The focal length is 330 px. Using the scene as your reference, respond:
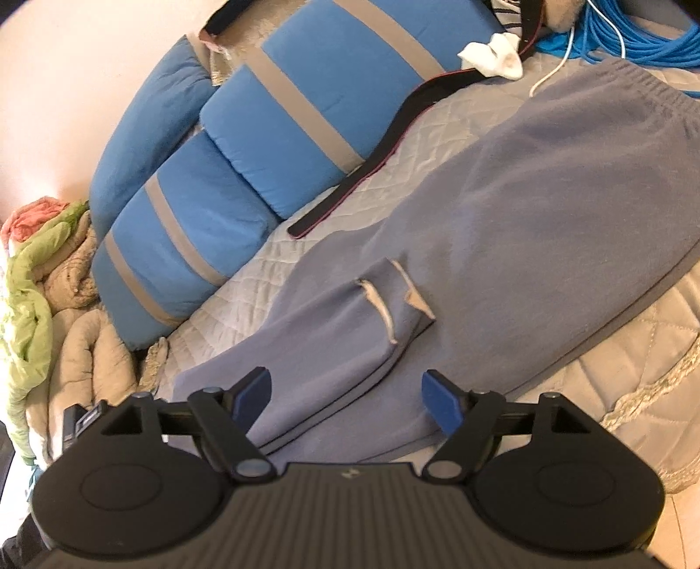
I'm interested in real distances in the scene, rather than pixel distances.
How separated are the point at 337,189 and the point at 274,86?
0.781ft

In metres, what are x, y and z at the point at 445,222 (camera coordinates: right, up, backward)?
(0.072, 0.055, -0.229)

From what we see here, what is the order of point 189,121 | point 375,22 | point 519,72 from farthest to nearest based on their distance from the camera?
1. point 189,121
2. point 375,22
3. point 519,72

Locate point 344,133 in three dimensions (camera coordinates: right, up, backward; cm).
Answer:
(-0.6, 28.3, -51.3)

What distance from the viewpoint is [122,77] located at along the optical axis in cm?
67.4

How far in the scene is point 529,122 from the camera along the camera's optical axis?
0.183 m

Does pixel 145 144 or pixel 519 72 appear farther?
pixel 145 144

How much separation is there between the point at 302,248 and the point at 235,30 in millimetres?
550

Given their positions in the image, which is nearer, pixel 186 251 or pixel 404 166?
pixel 404 166

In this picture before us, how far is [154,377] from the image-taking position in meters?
0.681

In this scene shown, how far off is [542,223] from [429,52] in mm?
441

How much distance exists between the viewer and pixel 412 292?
187mm

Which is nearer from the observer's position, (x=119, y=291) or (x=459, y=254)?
(x=459, y=254)

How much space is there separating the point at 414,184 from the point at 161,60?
2.744 ft

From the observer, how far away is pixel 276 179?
22.82 inches

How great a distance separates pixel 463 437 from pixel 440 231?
182 mm

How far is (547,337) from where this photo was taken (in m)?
0.139

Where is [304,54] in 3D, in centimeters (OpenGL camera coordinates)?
(-7.8, 43.3, -45.6)

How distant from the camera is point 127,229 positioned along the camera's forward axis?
2.171ft

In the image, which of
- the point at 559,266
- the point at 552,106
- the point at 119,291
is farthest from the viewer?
the point at 119,291

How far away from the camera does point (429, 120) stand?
411 mm

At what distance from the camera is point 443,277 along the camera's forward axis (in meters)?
0.194

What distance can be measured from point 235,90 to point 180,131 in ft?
0.723
